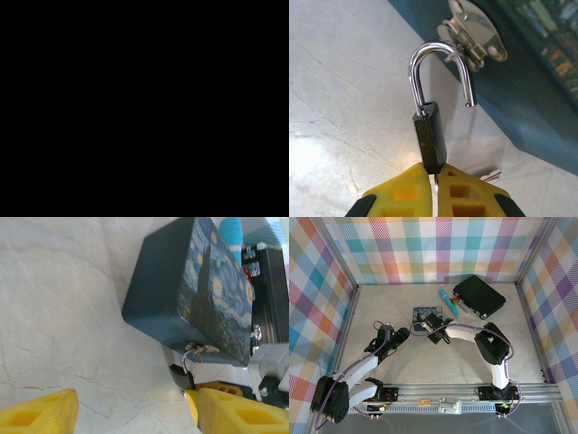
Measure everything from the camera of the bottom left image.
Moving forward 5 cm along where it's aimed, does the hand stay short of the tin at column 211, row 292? yes
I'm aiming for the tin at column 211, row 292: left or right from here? right
